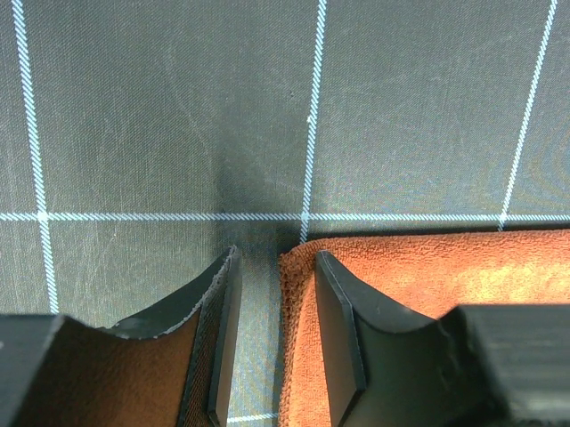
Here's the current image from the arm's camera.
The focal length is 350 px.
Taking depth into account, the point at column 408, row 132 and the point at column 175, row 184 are 10 cm apart.
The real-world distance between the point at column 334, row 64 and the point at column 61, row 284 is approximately 14 cm.
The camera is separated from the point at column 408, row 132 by 15 cm.
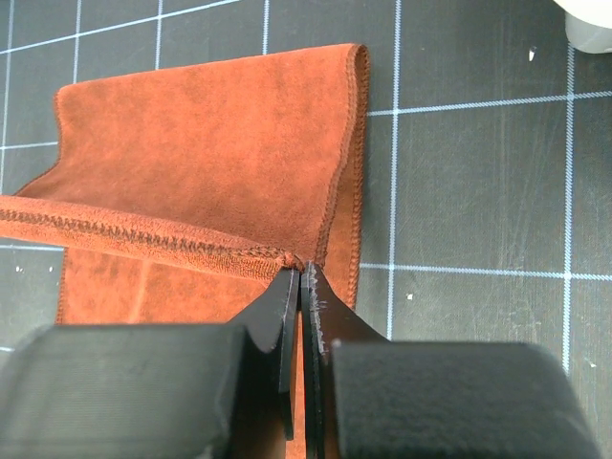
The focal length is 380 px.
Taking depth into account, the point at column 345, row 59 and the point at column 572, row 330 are 22 cm apart.
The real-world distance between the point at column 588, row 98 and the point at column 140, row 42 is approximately 36 cm.
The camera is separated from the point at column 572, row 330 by 22 cm.
